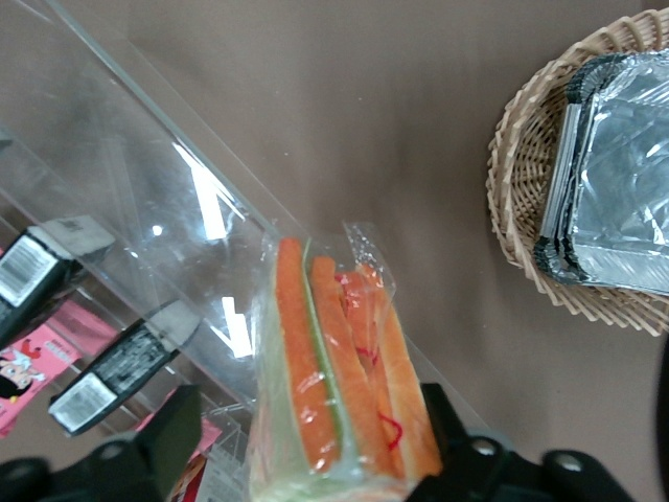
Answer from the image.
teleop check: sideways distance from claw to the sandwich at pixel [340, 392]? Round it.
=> I'd say 0.01 m right.
